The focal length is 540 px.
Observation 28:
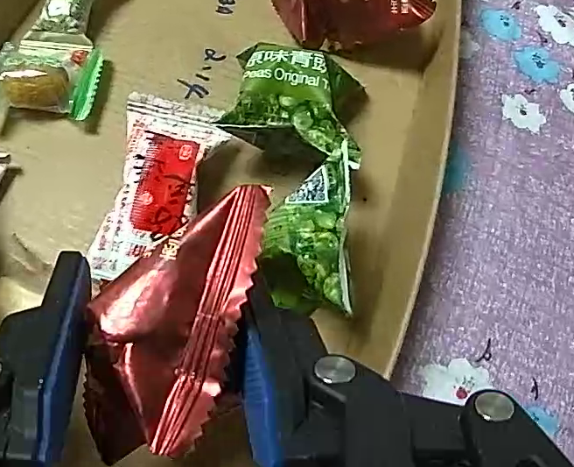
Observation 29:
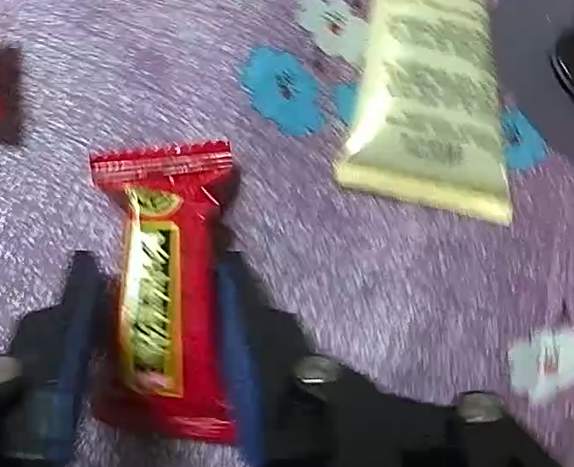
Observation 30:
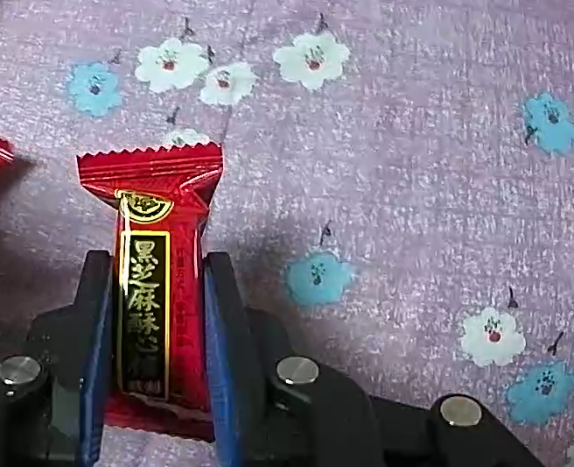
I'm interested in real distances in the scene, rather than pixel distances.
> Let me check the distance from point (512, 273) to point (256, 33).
roughly 4.7 in
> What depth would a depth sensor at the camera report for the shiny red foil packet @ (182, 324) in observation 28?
roughly 3.7 in
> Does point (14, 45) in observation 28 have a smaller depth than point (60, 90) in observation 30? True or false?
false
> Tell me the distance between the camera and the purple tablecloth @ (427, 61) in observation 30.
roughly 7.0 in
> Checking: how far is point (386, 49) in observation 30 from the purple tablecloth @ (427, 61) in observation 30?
roughly 0.6 in
